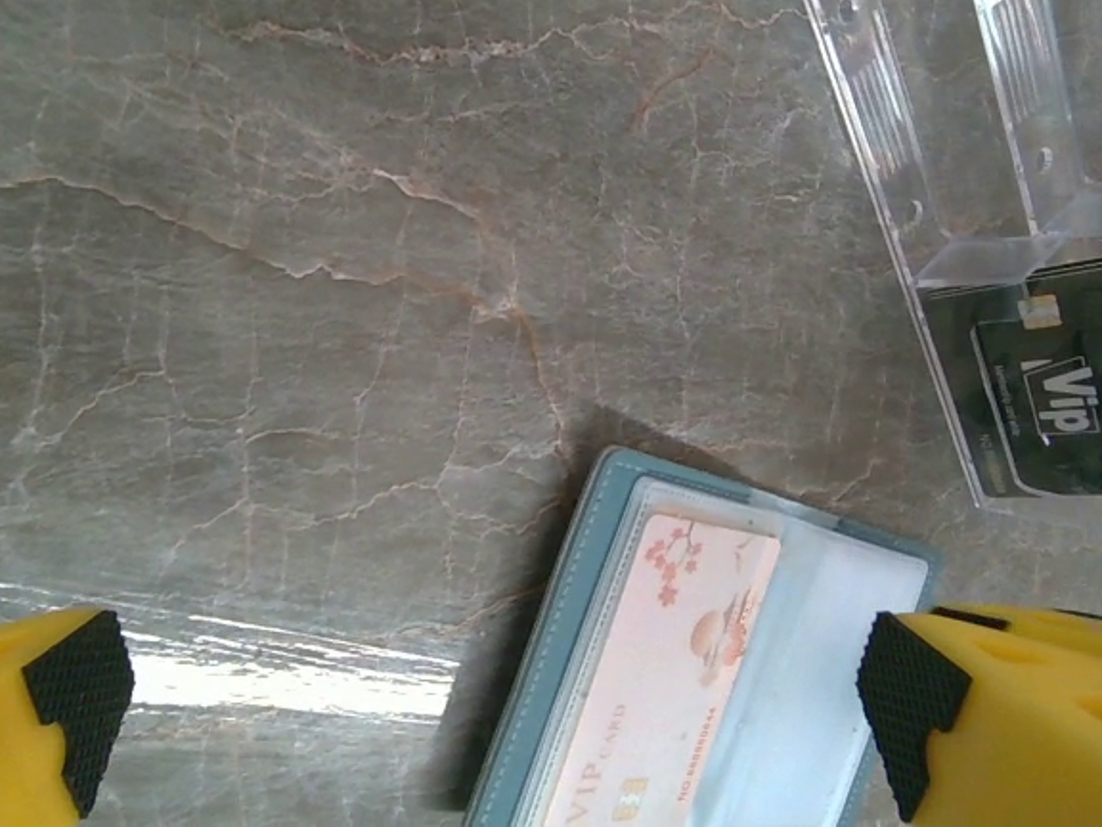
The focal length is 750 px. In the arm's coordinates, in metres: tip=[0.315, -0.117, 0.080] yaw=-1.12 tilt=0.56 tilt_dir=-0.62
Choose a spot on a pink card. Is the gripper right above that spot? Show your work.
Pink card: at (636, 755)
Where the gripper would land: (329, 483)
Gap right in the image ≈ 0.071 m
Gap up in the image ≈ -0.081 m
Image right, in the arm's axes = (cos(yaw), sin(yaw)) = (cos(-1.12), sin(-1.12)) = (0.436, -0.900)
Image up, in the arm's axes = (-sin(yaw), cos(yaw)) = (0.900, 0.436)
Move = gap right · image right + gap up · image up = 0.071 · (0.436, -0.900) + (-0.081) · (0.900, 0.436) = (-0.042, -0.099) m
Target = tip + move = (0.315, -0.117) + (-0.042, -0.099) = (0.273, -0.216) m
Distance to move = √((-0.042)² + (-0.099)²) = 0.108 m
Lined up (within 0.02 m)? 0.108 ≥ 0.02, so no
